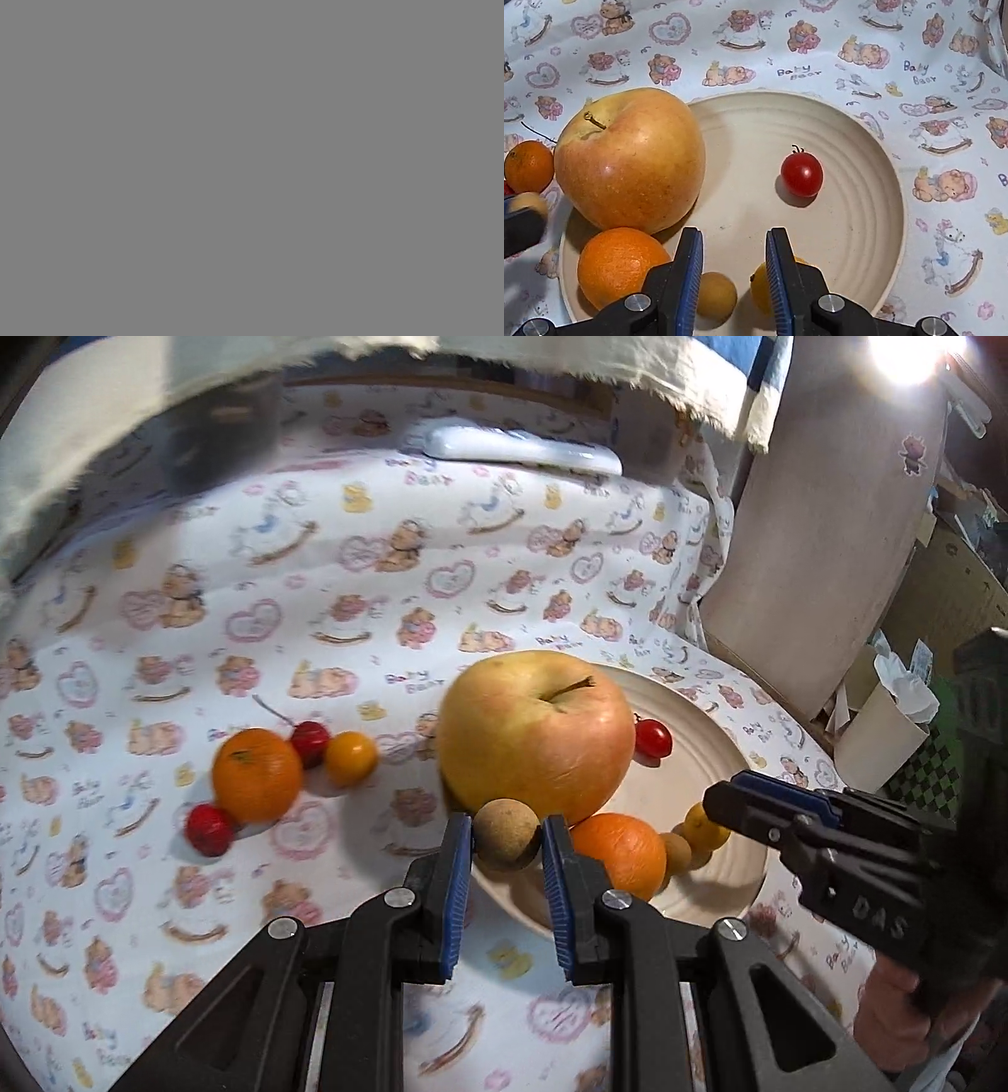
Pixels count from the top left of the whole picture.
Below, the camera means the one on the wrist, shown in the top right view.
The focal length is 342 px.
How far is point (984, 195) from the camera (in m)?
0.172
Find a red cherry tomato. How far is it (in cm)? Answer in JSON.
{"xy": [802, 175], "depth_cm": 18.5}
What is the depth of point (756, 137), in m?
0.235
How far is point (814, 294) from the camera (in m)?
0.084
